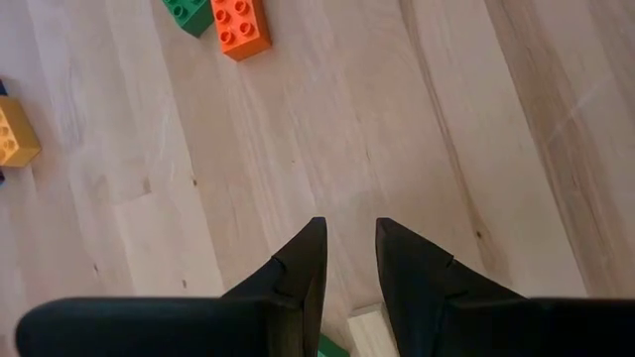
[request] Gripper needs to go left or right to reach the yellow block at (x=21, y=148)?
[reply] Left
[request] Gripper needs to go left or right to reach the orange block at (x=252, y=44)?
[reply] Left
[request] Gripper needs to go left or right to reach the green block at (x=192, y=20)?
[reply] Left
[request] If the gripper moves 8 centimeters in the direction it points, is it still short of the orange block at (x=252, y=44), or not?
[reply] Yes
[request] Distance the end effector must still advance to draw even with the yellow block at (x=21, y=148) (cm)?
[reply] Approx. 19.6 centimeters
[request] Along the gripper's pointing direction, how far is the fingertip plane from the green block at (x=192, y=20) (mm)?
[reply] Approx. 170 millimeters
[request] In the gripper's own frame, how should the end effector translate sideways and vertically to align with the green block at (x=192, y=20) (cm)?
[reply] 10.6 centimeters to the left; 8.8 centimeters up
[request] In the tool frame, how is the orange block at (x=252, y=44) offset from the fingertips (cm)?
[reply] 5.9 centimeters to the left; 7.0 centimeters up; 15.0 centimeters forward
